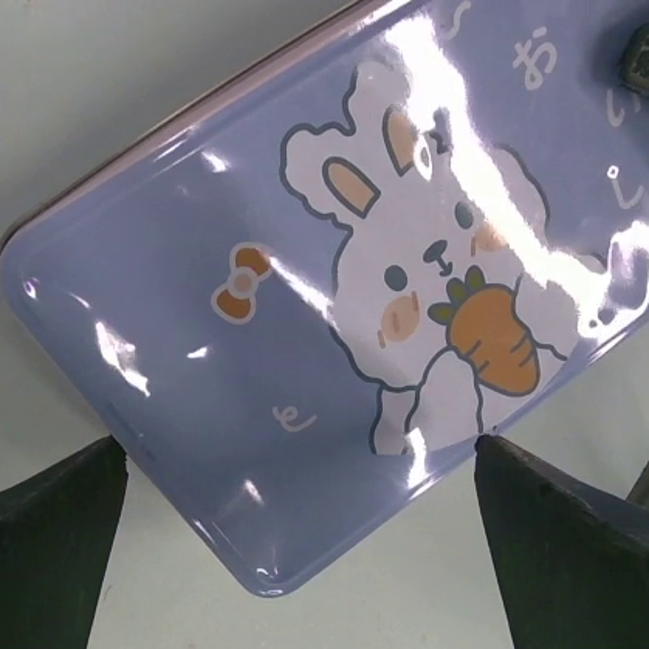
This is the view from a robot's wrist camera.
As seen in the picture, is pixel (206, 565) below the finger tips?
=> yes
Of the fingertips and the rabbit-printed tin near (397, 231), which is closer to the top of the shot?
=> the rabbit-printed tin near (397, 231)
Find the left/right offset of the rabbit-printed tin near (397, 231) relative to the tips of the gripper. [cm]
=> right: 2.5 centimetres
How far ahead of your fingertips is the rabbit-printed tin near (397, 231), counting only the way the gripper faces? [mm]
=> 42 millimetres
